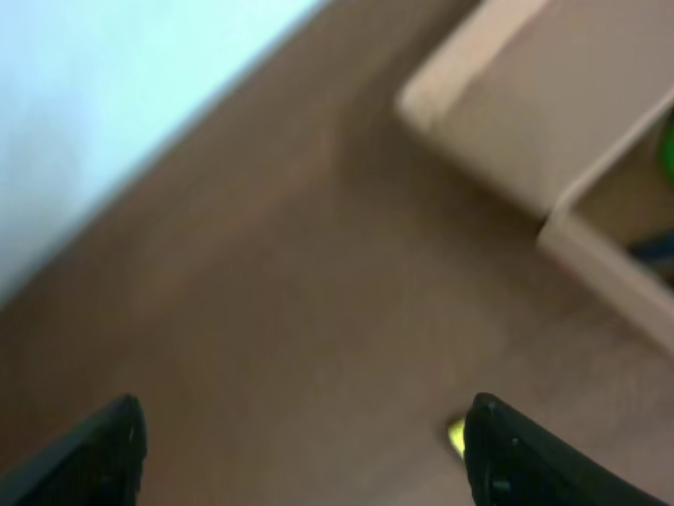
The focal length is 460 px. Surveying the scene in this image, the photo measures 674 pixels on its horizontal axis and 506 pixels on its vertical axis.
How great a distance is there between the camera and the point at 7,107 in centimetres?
37.4

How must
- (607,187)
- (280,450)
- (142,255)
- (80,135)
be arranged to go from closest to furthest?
1. (607,187)
2. (280,450)
3. (80,135)
4. (142,255)

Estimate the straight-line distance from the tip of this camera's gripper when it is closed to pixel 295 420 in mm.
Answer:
343

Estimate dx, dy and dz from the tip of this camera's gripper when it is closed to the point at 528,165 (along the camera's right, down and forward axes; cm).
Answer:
(13.0, -9.1, 20.6)

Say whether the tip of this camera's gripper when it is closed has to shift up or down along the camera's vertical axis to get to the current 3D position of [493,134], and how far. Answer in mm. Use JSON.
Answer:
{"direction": "up", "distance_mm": 118}

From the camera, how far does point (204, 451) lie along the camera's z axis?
17.29 inches

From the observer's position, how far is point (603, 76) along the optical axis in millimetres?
302

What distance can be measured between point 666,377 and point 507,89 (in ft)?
0.78

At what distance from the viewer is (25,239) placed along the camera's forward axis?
0.52m

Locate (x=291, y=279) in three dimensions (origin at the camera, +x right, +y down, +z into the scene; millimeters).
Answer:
(-44, 25, 433)

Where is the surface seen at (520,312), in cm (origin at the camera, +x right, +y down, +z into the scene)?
(14.5, 4.8, 37.1)

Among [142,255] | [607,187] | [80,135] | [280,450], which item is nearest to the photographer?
[607,187]

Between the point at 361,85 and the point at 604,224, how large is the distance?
0.24 m

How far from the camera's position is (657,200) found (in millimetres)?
349

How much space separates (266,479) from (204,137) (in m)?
0.35

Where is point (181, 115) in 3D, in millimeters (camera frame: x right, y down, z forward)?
(-173, -152, 495)

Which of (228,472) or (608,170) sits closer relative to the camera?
(608,170)

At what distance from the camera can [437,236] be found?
398 millimetres

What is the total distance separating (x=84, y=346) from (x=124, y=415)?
489mm

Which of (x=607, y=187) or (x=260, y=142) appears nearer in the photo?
(x=607, y=187)

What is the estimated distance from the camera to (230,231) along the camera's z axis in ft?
1.51

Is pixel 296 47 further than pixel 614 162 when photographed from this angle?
Yes

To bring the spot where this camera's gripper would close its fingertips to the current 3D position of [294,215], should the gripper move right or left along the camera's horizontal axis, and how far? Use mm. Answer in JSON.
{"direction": "left", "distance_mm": 36}

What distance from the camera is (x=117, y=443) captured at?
80mm

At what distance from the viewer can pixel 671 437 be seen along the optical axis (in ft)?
1.09

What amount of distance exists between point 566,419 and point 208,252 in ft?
1.15

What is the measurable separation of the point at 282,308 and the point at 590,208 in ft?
0.89
